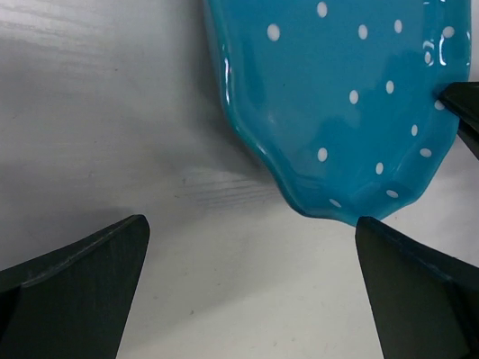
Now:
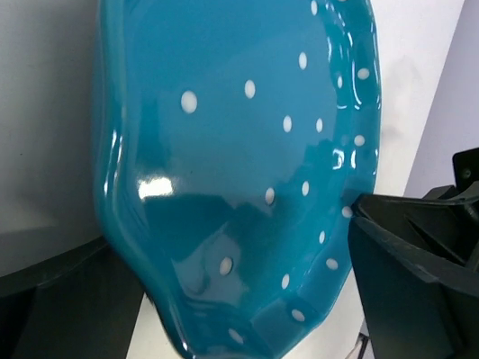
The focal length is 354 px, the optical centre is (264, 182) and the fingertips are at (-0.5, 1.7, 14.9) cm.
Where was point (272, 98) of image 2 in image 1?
[345, 12]
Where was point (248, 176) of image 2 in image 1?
[332, 82]
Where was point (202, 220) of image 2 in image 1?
[298, 120]
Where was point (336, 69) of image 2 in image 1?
out of view
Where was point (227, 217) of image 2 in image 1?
[317, 117]
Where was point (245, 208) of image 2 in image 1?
[332, 108]
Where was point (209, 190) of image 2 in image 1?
[300, 97]
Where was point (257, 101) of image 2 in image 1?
[330, 18]
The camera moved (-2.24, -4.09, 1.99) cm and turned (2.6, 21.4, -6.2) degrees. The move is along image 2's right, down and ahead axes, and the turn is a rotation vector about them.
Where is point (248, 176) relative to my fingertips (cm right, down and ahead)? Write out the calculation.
In image 1: (332, 82)
Lens distortion: small
Corrected for the turn = (332, 82) rotated by (-2.6, -21.4, 6.2) degrees = (208, 100)
Disparity in y = 100 − 176 = -76 px
Pixels from centre = 100 − 182 = -82 px
Depth = (focal length × move down − pixels from centre × move ahead) ÷ disparity = (354 × (-4.09) − (-82) × 1.99) ÷ (-76) = (-1447.86 − (-163.18)) ÷ (-76) = -1284.68 ÷ (-76) = 16.9 cm
Right of the camera = (x − centre x) × depth ÷ focal length = (248 − 264) × 16.9 ÷ 354 = -0.8 cm
Down from the camera = (y − centre y) × depth ÷ focal length = (176 − 182) × 16.9 ÷ 354 = -0.3 cm
Offset = (right, down, depth) − fingertips = (-0.8, -0.3, 16.9) − (-0.5, 1.7, 14.9) = (-0.3, -2.0, 2.0) cm
Would the fingertips close on that exact spot? no
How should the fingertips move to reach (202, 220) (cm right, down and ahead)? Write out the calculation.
In image 1: (298, 120)
Lens distortion: small
Corrected for the turn = (298, 120) rotated by (-2.6, -21.4, 6.2) degrees = (169, 132)
Disparity in y = 132 − 220 = -88 px
Pixels from centre = 132 − 182 = -50 px
Depth = (focal length × move down − pixels from centre × move ahead) ÷ disparity = (354 × (-4.09) − (-50) × 1.99) ÷ (-88) = (-1447.86 − (-99.5)) ÷ (-88) = -1348.36 ÷ (-88) = 15.3 cm
Right of the camera = (x − centre x) × depth ÷ focal length = (202 − 264) × 15.3 ÷ 354 = -2.7 cm
Down from the camera = (y − centre y) × depth ÷ focal length = (220 − 182) × 15.3 ÷ 354 = 1.6 cm
Offset = (right, down, depth) − fingertips = (-2.7, 1.6, 15.3) − (-0.5, 1.7, 14.9) = (-2.2, -0.1, 0.4) cm
Would the fingertips close on that exact spot? maybe
